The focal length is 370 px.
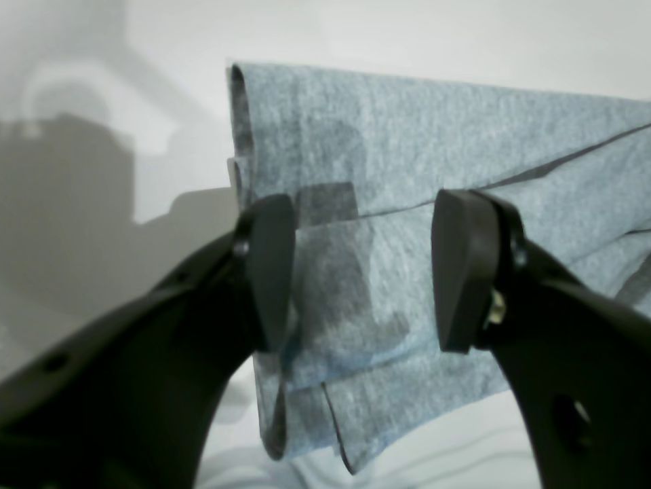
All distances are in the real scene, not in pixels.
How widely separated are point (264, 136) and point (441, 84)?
0.090m

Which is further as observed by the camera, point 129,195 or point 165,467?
point 129,195

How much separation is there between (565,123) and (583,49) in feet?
0.140

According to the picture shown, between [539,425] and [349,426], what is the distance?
123 millimetres

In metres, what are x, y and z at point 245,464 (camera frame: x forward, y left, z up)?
(0.190, 0.039, -0.111)

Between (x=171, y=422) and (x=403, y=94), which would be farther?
(x=403, y=94)

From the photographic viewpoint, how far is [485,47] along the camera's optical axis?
17.7 centimetres

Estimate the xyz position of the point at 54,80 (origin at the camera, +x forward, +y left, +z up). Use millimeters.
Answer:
(134, 90, 55)

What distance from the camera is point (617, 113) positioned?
0.694 feet

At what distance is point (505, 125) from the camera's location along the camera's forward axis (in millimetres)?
189

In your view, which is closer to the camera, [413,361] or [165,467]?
[165,467]

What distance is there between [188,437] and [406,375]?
5.60 inches

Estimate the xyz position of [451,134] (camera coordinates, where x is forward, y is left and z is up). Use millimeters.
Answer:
(180, -64, 55)

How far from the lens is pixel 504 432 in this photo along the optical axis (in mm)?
239

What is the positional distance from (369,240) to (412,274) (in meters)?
0.028

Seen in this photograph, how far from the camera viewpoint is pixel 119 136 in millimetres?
144

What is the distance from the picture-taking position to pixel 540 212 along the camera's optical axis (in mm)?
188

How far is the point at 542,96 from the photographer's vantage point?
192 mm

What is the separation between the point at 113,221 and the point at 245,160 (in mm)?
54

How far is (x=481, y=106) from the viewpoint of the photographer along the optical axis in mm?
181

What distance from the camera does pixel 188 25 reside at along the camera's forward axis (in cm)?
14.1
